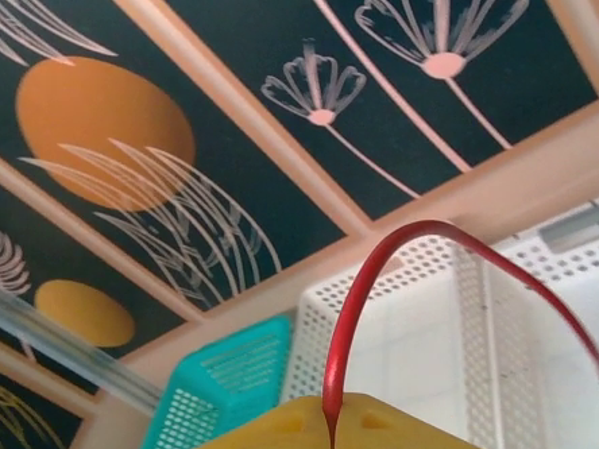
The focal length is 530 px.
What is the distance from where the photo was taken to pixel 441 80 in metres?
0.58

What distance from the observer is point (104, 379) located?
3.343ft

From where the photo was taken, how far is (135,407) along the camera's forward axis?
1.05 metres

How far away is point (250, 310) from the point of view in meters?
0.88

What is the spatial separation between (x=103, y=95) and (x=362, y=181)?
33.4 centimetres

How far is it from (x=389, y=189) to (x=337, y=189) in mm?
66

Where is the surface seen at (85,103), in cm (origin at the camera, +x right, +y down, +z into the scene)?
(-26.1, -14.9, 66.3)

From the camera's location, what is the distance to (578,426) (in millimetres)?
466

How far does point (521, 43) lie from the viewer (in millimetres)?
540

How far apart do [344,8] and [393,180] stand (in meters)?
0.22

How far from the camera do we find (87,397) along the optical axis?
99.3cm

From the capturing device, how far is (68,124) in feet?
2.26

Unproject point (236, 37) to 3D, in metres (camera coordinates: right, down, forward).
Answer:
(-0.067, -0.203, 0.581)

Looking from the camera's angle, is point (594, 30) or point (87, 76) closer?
point (594, 30)

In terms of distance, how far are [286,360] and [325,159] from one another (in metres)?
0.27

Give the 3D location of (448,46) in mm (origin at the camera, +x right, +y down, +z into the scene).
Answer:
(157, -187, 553)

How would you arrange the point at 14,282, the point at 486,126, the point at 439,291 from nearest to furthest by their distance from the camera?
1. the point at 486,126
2. the point at 439,291
3. the point at 14,282

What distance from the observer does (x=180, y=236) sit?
2.591ft

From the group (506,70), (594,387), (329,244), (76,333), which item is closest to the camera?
(594,387)

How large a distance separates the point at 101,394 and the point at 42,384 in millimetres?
113

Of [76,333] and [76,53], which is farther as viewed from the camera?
[76,333]

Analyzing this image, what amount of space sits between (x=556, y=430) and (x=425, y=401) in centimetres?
15.7

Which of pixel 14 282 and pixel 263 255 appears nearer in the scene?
pixel 263 255
